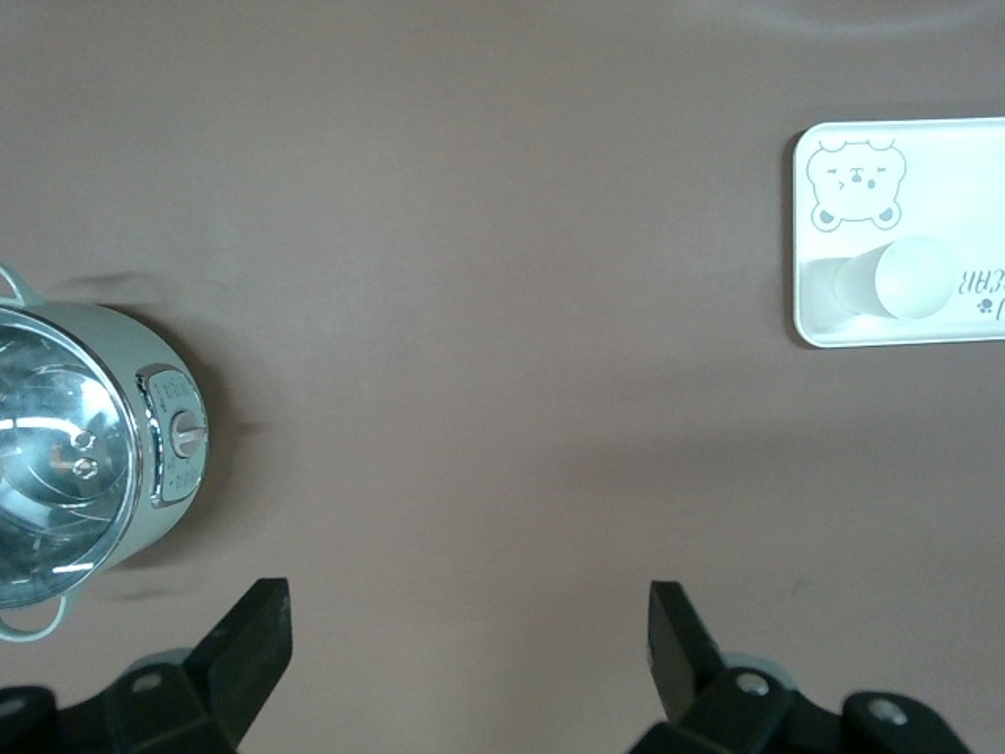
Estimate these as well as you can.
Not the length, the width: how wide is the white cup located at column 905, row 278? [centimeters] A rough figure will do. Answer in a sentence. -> A gripper closing on the white cup located at column 905, row 278 needs an opening of about 7 cm.
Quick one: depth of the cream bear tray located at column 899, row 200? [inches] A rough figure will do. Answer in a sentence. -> From the viewpoint of this photo, the cream bear tray located at column 899, row 200 is 24 in away.
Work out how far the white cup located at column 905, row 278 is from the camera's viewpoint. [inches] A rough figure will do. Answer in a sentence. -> The white cup located at column 905, row 278 lies at roughly 21 in from the camera.
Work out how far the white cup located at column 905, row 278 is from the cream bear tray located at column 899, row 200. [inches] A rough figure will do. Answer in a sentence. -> The Euclidean distance from the white cup located at column 905, row 278 to the cream bear tray located at column 899, row 200 measures 5 in.
